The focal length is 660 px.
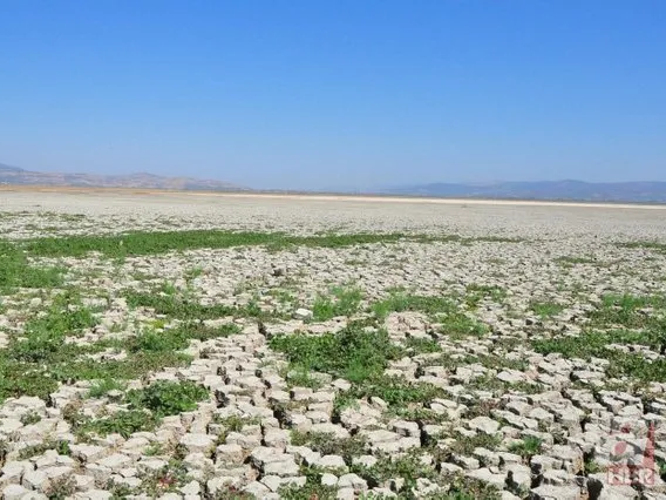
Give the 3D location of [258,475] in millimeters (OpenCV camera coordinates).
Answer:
(-586, 1779, 5200)

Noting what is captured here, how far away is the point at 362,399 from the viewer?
23.1 feet

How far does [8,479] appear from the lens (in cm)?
494

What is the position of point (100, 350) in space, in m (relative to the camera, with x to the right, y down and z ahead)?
(-3.02, 1.30, 8.56)

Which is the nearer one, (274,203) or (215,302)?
(215,302)

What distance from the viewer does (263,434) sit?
5.97 metres

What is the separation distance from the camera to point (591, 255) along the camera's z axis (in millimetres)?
23280

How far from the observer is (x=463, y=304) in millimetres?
12652

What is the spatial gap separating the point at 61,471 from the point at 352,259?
48.4 ft

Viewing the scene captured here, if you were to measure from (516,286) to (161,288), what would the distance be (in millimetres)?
7896

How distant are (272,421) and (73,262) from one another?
1227cm

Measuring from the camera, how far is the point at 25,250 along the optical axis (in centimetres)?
1870

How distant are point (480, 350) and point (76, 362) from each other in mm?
5294

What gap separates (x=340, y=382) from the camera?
7.57 metres

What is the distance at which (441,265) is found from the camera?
61.3 ft

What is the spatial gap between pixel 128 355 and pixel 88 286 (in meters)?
5.42

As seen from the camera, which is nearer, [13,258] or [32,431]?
[32,431]

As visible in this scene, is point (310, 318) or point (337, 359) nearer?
point (337, 359)

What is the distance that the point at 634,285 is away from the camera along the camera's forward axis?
15916 millimetres

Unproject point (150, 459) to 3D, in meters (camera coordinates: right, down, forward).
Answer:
(-1.48, 1.70, 5.37)

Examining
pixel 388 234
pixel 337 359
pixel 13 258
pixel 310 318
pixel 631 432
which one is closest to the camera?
pixel 631 432

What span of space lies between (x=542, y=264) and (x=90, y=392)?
51.5 ft

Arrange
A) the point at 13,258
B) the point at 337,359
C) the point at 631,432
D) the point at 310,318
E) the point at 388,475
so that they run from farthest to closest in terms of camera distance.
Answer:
the point at 13,258 > the point at 310,318 > the point at 337,359 > the point at 631,432 > the point at 388,475
